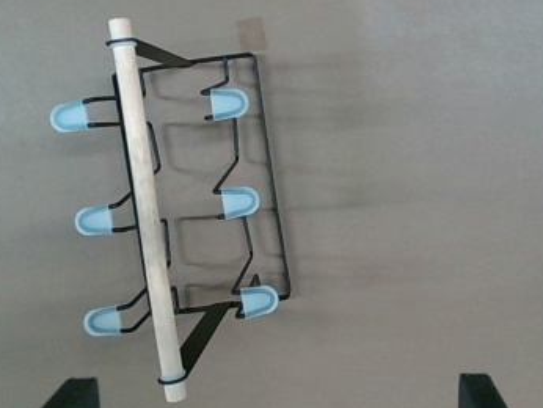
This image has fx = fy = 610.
### How far back from the lens is the spot at (225, 375)? Use a full sentence.
Seen from the camera, the spot at (225, 375) lies at a depth of 23.2 inches.

### need distance the spot at (225, 375) to the spot at (30, 132)
Use a full sentence.
Taking depth into account, the spot at (225, 375) and the spot at (30, 132) are 11.4 inches apart.

### Under 31 inches from the camera, the spot at (44, 85)? Write 1 for yes and 0 for no.
1

### How far is the spot at (192, 399) from me, looking through this camera? Use a full sentence.
In camera coordinates, the spot at (192, 399) has a depth of 23.4 inches.

